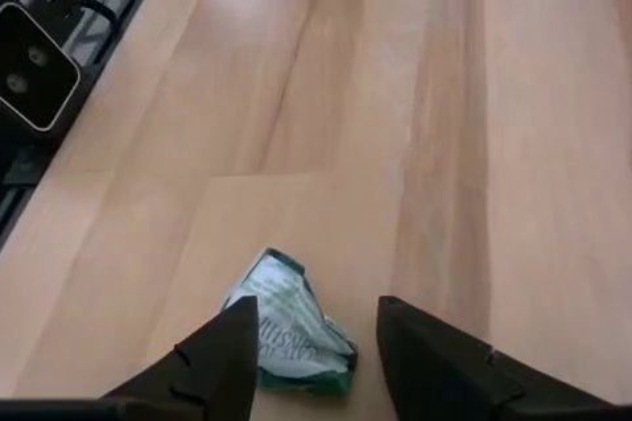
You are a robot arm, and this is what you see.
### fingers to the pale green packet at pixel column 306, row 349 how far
about 1.0 centimetres

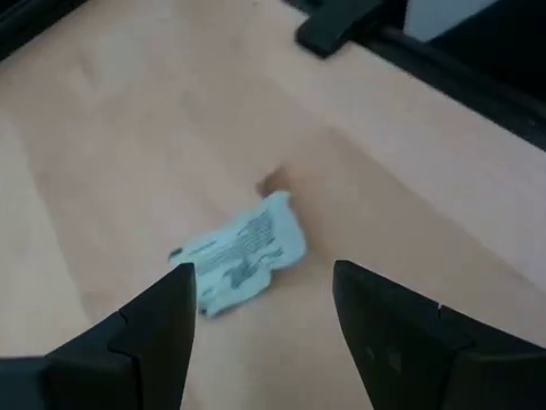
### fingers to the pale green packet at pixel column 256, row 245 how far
about 3.0 centimetres

